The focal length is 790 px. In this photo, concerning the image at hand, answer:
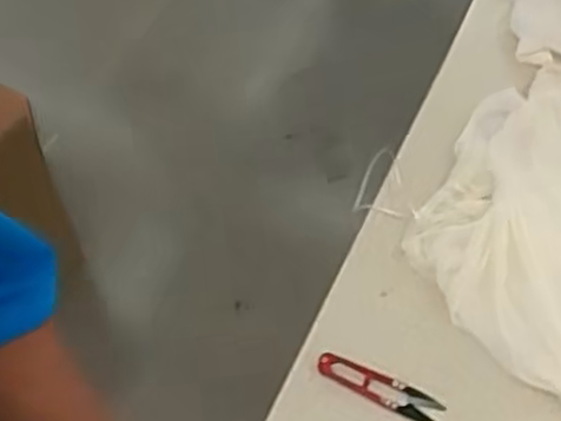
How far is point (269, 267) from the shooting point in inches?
69.99

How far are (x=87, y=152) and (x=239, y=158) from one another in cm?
38.2

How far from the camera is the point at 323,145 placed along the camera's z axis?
165.4cm

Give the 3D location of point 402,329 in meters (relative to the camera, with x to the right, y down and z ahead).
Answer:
(0.098, 0.096, 0.633)

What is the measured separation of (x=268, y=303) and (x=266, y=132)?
1.282 ft

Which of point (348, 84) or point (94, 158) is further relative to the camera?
point (94, 158)

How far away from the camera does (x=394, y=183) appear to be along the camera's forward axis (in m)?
0.711

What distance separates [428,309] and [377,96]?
99.0cm

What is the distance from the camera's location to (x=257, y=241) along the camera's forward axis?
70.10 inches

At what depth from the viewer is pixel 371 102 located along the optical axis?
1584 mm

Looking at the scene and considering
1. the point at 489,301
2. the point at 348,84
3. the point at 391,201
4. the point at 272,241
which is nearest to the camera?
the point at 489,301

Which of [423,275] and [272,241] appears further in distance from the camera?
[272,241]

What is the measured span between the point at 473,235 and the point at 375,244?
0.082 metres

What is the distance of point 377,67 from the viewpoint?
155.7 cm

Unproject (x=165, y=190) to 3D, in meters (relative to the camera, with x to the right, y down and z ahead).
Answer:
(-0.261, -0.046, 1.807)

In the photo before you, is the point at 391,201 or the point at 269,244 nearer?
the point at 391,201

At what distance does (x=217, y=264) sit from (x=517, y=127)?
3.888 feet

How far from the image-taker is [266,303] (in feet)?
5.887

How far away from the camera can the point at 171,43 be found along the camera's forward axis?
1.737 metres

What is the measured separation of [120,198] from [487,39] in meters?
1.208

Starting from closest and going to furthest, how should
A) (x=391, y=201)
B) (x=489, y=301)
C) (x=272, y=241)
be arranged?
(x=489, y=301) < (x=391, y=201) < (x=272, y=241)

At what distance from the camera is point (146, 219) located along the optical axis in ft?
6.027

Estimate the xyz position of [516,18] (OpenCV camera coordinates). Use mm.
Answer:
(239, -194, 784)
